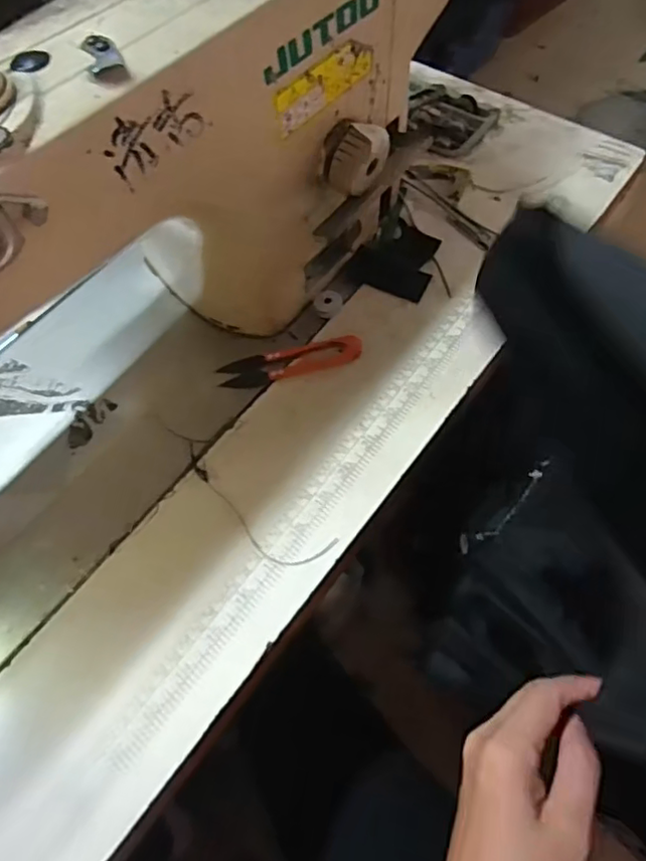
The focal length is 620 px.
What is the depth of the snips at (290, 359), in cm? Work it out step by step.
Edges: (220, 381), (362, 346)
Physical span ~ 10.4 cm
Span in pixels = sqrt((362 - 220)**2 + (381 - 346)**2) = 146 px
Distance from the camera = focal length * physical span / span in pixels = 620 * 10.4 / 146 = 44.2 cm
